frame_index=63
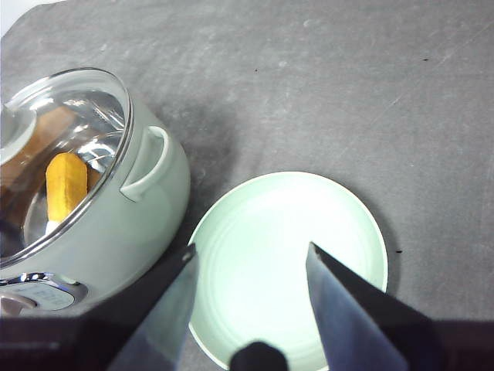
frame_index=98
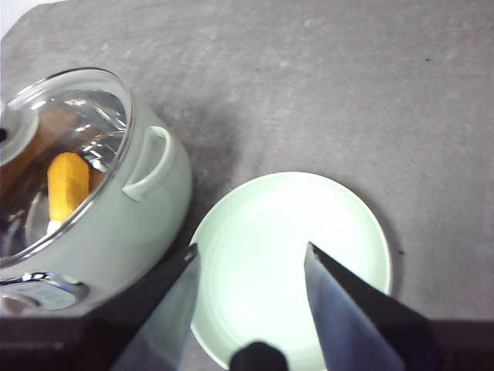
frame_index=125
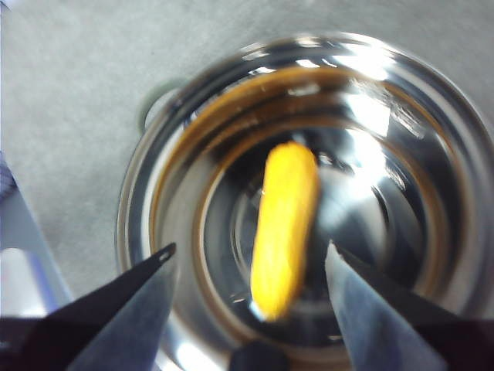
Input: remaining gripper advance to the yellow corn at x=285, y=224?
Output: ~11.3 cm
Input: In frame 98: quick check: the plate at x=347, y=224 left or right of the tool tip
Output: right
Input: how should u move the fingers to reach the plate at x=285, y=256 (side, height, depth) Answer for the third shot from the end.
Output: right 3.4 cm, then down 12.2 cm, then forward 18.5 cm
